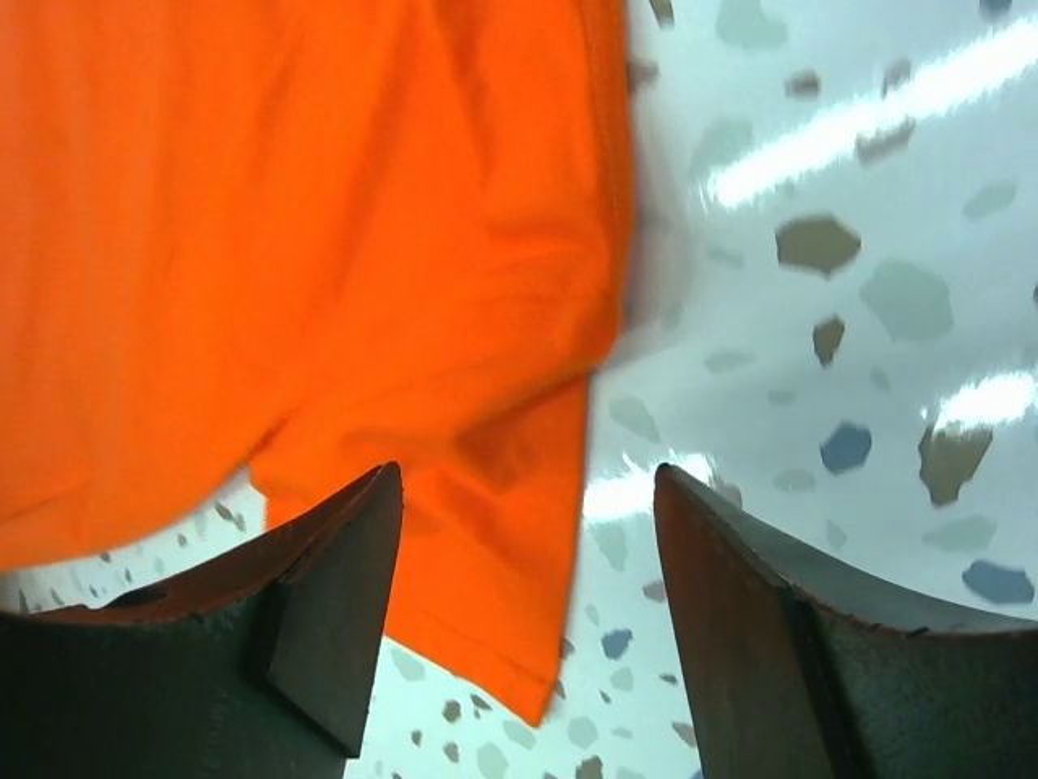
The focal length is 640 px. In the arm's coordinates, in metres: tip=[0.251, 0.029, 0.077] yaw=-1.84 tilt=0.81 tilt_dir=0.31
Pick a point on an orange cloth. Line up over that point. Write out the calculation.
Orange cloth: pixel (315, 236)
Going straight down, the gripper lands at: (635, 413)
Error right in the image ≈ -0.135 m
Error up in the image ≈ 0.058 m
Image right, in the arm's axes = (cos(yaw), sin(yaw)) = (cos(-1.84), sin(-1.84)) = (-0.266, -0.964)
Image up, in the arm's axes = (-sin(yaw), cos(yaw)) = (0.964, -0.266)
Move = error right × image right + error up × image up = -0.135 × (-0.266, -0.964) + 0.058 × (0.964, -0.266) = (0.092, 0.115) m
Target = tip + move = (0.251, 0.029) + (0.092, 0.115) = (0.343, 0.144) m
Length of the move = √(0.092² + 0.115²) = 0.147 m
Lined up before moving (within 0.02 m)? 0.147 ≥ 0.02, so no
